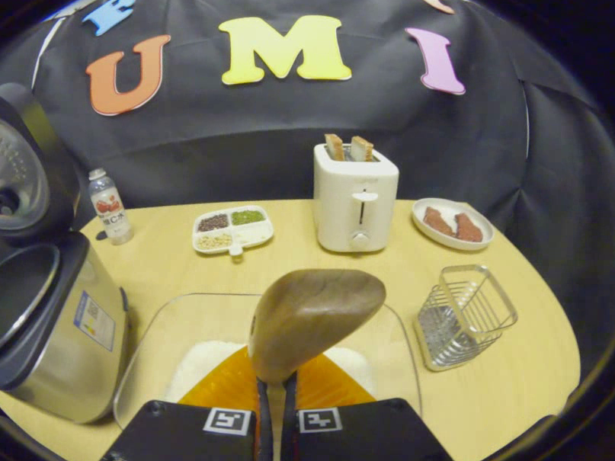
- Is the spot at pixel (450,233) less than 40 in from the camera?
A. Yes
B. No
- A
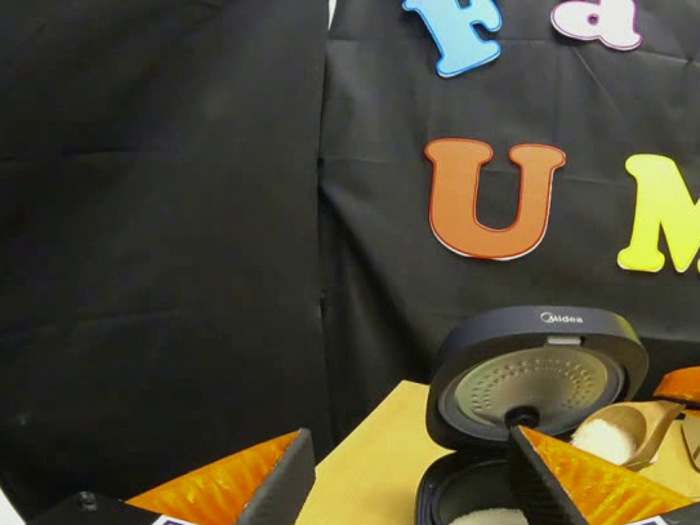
- Is the spot at pixel (365,47) less than 18 in from the camera?
A. Yes
B. No
- B
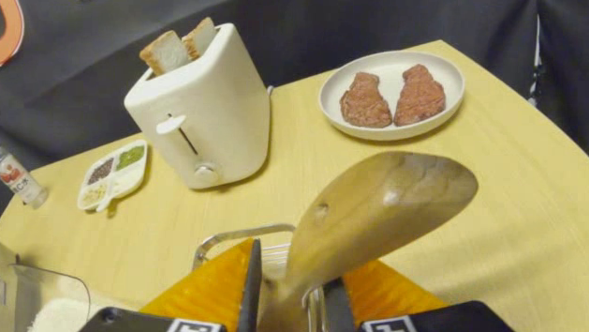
- Is the spot at pixel (157,249) less than 9 in from the camera?
A. No
B. Yes
- A
